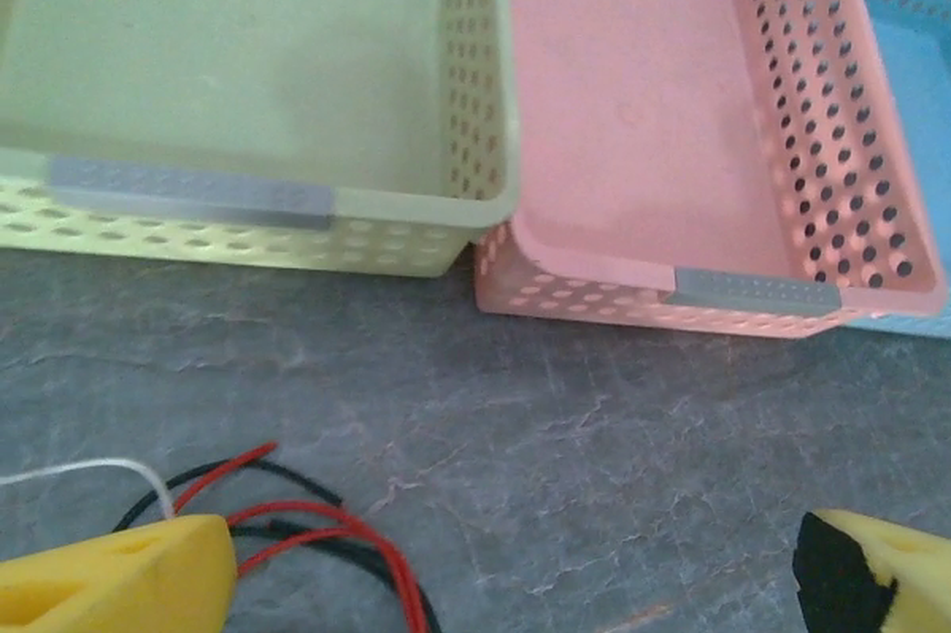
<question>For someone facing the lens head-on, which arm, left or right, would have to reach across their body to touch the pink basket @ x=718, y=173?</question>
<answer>right</answer>
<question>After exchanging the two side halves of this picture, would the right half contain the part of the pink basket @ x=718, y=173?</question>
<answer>no</answer>
